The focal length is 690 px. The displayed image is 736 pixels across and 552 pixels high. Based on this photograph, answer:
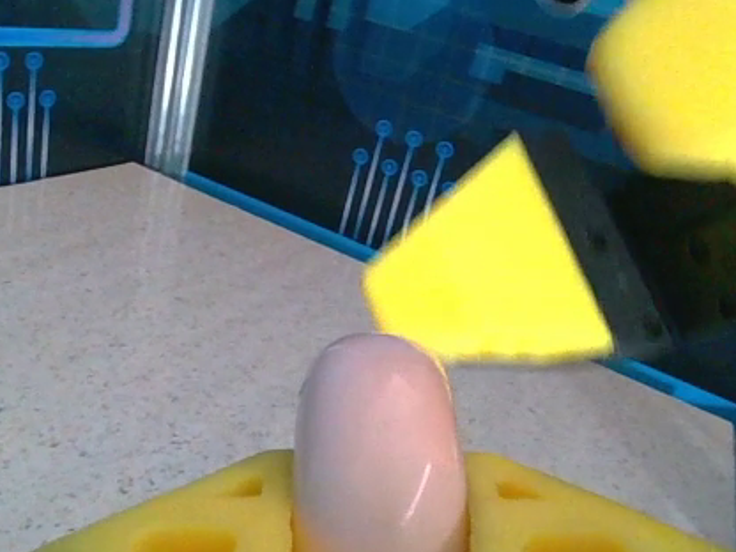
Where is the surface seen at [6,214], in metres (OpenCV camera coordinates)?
(-0.334, -0.057, 0.632)

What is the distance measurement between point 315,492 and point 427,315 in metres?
0.089

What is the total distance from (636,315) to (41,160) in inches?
27.43

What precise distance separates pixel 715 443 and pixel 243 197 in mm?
566

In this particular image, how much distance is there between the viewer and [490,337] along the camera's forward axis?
0.521ft

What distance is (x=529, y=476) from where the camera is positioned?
0.082 metres

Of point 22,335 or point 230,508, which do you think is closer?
point 230,508

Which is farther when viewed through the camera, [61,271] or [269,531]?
[61,271]

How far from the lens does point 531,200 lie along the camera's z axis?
163 millimetres

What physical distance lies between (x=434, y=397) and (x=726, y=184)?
0.107 metres

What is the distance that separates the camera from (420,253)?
0.539 ft

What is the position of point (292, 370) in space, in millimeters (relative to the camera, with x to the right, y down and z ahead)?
(-56, 70, 516)

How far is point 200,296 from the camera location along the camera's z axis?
1.914 feet

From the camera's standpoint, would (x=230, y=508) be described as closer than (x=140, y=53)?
Yes

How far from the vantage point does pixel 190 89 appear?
824 millimetres

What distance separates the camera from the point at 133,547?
68mm

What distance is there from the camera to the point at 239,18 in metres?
0.782

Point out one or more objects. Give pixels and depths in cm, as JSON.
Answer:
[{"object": "pink case", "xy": [375, 496], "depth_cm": 7.1}]
